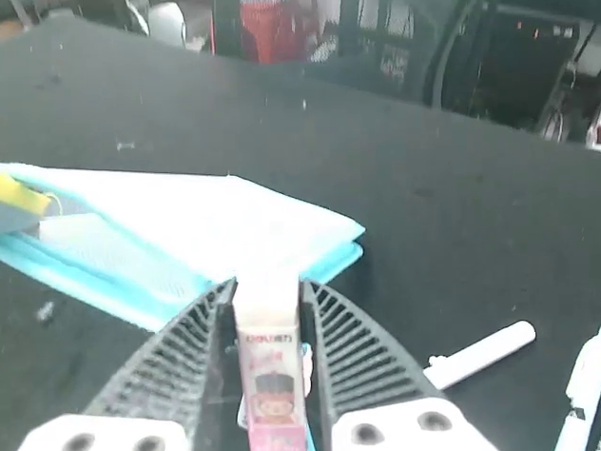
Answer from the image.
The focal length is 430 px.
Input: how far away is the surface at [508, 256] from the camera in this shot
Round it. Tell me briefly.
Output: Maybe 31 cm.
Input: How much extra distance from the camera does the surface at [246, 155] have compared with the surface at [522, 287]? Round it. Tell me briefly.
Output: The surface at [246, 155] is 9 cm farther back.
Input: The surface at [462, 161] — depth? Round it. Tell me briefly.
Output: Estimated at 38 cm.
